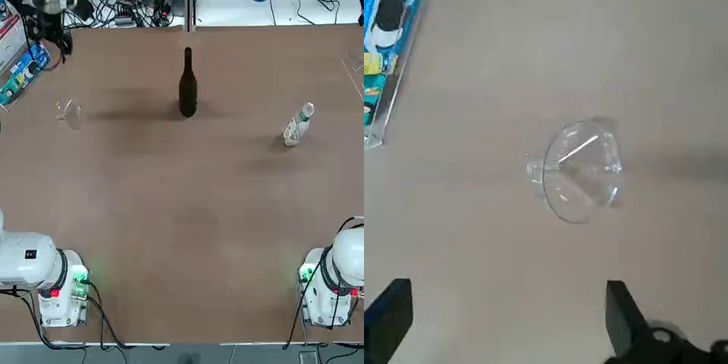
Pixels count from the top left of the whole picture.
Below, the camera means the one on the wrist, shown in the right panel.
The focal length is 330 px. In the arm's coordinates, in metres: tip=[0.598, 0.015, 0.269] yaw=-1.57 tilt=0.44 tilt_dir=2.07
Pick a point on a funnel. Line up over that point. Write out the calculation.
Funnel: pixel (579, 170)
Where the gripper would land: (613, 150)
Error right in the picture ≈ -0.040 m
Error up in the picture ≈ -0.030 m
Picture right, in the arm's axes = (cos(yaw), sin(yaw)) = (cos(-1.57), sin(-1.57)) = (0.001, -1.000)
Picture up, in the arm's axes = (-sin(yaw), cos(yaw)) = (1.000, 0.001)
Move = error right × picture right + error up × picture up = -0.040 × (0.001, -1.000) + (-0.030) × (1.000, 0.001) = (-0.030, 0.040) m
Target = tip + move = (0.598, 0.015) + (-0.030, 0.040) = (0.568, 0.055) m
Length of the move = √((-0.030)² + 0.040²) = 0.050 m
Lined up to begin with (within 0.02 m)? 0.050 ≥ 0.02, so no
